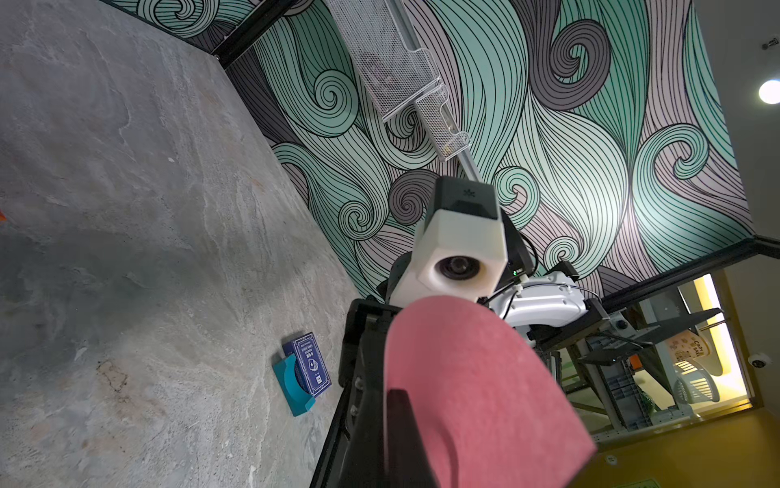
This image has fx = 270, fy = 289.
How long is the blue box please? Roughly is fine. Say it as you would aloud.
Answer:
Eighty-eight millimetres
